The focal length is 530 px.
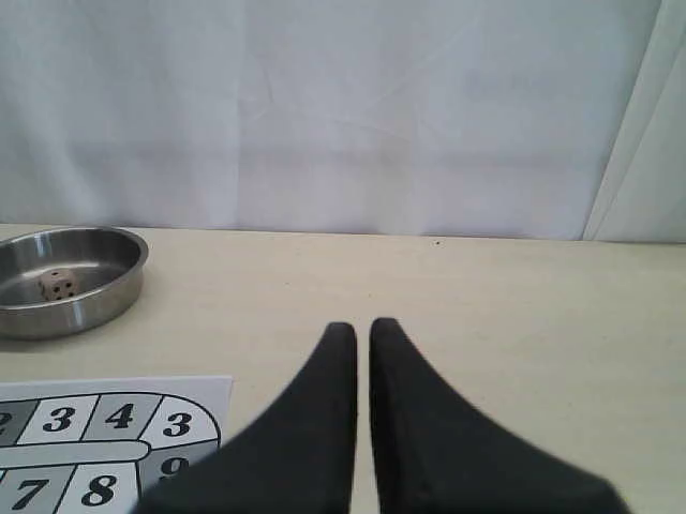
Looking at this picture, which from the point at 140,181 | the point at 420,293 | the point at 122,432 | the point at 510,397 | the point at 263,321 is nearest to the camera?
the point at 122,432

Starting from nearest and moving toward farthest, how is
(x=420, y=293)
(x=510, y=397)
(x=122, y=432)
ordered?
1. (x=122, y=432)
2. (x=510, y=397)
3. (x=420, y=293)

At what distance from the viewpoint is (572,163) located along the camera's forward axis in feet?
2.247

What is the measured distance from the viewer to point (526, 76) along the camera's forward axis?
63.9 cm

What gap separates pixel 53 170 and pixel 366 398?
1.759ft

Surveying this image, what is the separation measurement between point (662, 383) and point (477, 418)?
471 mm

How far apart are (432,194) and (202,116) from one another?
0.315 meters

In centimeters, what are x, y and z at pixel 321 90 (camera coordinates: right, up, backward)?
(-2.6, 18.0, -65.0)

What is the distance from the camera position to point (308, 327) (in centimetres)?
52.1

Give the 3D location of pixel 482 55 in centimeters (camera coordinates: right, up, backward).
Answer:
(16.6, 21.5, -62.9)

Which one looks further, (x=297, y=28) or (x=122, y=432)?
(x=297, y=28)

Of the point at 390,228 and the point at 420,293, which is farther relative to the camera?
the point at 390,228

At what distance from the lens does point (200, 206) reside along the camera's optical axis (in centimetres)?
72.2

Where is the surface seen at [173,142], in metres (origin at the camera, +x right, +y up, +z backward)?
(-0.219, 0.121, -0.685)

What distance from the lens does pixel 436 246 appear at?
700 mm

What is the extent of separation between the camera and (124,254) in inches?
23.67

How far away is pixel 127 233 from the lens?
0.603 m

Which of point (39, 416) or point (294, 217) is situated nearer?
point (39, 416)

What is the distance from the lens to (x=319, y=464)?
0.061 metres

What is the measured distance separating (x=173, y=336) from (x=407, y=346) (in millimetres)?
440

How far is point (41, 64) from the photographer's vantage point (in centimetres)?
64.8

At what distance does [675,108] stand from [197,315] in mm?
603

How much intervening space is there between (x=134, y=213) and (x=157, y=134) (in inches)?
4.77
